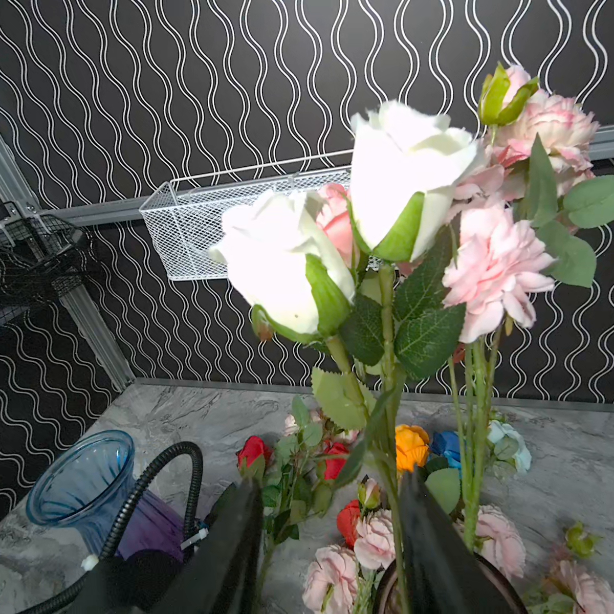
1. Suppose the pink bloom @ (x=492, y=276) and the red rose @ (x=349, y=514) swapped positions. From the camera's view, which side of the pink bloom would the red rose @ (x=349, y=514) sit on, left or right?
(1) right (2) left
(1)
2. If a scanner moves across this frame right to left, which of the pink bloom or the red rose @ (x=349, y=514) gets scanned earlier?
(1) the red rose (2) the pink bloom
(2)
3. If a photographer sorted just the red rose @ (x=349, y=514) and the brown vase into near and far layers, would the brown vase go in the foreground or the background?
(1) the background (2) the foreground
(2)
